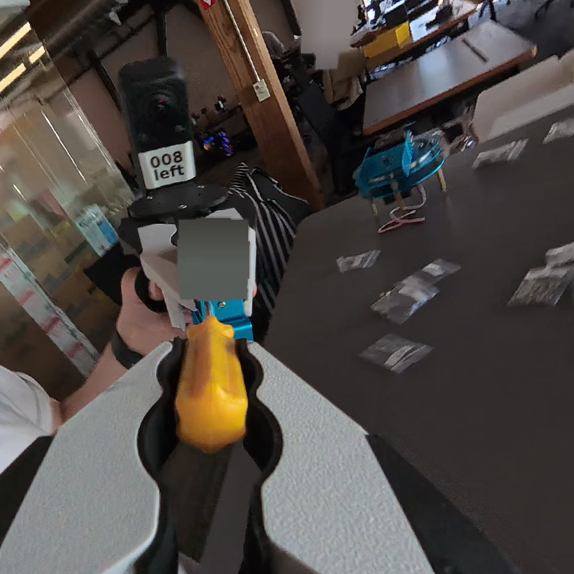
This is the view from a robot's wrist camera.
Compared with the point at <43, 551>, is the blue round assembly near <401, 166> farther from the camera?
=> yes
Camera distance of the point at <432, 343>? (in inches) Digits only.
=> 18.0
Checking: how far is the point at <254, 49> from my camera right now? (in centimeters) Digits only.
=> 366.8
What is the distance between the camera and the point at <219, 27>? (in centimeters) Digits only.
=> 361.6
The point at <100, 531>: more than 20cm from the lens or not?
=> no
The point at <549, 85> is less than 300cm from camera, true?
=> yes
